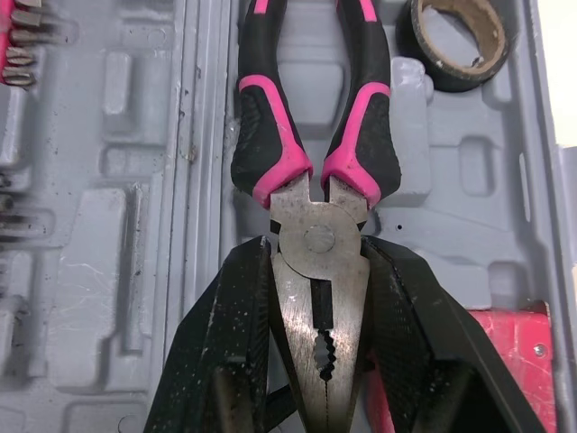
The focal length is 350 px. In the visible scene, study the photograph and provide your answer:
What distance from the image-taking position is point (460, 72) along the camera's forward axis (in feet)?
0.418

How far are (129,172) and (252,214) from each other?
47mm

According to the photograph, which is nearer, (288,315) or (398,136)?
(288,315)

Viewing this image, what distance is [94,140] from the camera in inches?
5.01

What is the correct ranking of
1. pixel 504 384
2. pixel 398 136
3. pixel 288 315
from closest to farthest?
pixel 504 384
pixel 288 315
pixel 398 136

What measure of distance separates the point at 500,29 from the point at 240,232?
0.410 feet

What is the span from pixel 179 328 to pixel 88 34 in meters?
0.127

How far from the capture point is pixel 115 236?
0.373 ft

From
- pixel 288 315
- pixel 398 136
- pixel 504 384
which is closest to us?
pixel 504 384

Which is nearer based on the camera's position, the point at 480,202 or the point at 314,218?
the point at 314,218

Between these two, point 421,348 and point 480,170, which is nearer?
point 421,348

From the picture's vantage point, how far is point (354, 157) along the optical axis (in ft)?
0.312

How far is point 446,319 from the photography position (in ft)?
0.207

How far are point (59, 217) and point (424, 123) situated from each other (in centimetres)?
13.3

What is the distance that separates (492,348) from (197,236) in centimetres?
8.4

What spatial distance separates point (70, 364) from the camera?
107 millimetres

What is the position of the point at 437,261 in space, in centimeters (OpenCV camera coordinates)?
(5.0, 1.4, 11.7)

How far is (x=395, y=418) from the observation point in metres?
0.072

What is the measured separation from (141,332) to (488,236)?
123 millimetres

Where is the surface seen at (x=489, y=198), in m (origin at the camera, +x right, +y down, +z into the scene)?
(0.074, -0.008, 0.130)

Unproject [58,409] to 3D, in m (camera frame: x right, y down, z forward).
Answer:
(-0.075, 0.061, 0.114)

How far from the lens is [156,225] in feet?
0.371

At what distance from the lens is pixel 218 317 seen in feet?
0.212
